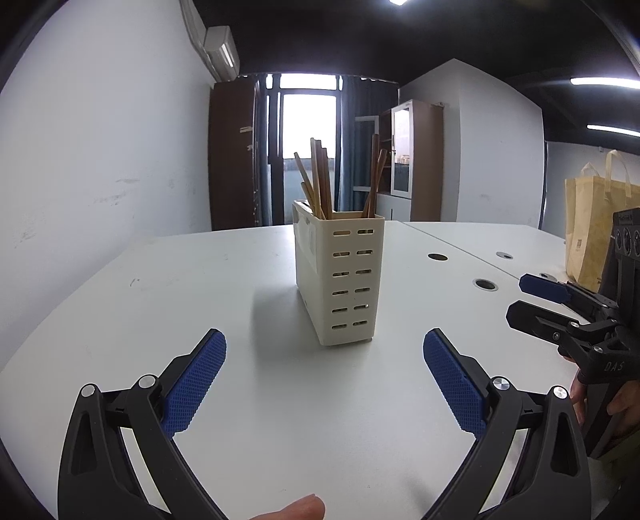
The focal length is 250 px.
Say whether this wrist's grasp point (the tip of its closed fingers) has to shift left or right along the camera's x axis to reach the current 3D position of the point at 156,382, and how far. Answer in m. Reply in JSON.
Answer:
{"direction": "left", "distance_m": 0.057}

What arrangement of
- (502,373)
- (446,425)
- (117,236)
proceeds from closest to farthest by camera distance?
(446,425) → (502,373) → (117,236)

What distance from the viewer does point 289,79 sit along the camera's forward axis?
250.1 centimetres

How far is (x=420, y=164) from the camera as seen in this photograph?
2031 millimetres

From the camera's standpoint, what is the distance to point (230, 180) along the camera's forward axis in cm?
194.6

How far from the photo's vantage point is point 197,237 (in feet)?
2.556

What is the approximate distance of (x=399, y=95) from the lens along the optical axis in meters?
2.585

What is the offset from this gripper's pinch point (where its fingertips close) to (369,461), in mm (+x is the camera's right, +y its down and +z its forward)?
(36, 123, 17)

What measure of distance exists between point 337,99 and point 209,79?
1731 millimetres

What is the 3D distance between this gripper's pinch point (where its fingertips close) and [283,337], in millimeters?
194

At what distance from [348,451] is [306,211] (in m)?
0.255

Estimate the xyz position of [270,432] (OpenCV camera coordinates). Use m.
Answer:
(-0.047, 0.147, 0.174)

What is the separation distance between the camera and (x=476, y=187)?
1927 millimetres

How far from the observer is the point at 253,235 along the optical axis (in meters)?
0.799

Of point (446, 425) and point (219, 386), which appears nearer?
point (446, 425)

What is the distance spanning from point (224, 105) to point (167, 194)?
1.167 m

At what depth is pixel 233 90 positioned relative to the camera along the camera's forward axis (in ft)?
5.405

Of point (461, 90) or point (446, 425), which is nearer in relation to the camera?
point (446, 425)

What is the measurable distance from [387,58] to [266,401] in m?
3.139

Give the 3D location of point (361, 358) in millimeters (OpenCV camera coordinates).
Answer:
(43, 110, 270)

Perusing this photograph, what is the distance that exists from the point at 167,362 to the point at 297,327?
0.184 metres

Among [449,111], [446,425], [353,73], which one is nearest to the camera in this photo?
[446,425]

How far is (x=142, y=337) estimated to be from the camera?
276 mm

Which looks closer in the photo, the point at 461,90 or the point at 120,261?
the point at 120,261

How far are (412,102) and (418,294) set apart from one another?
2194mm

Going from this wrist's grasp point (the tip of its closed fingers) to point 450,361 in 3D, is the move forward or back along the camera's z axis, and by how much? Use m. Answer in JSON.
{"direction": "back", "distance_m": 0.050}

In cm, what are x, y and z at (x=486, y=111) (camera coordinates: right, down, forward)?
(159.6, -150.6, 165.2)
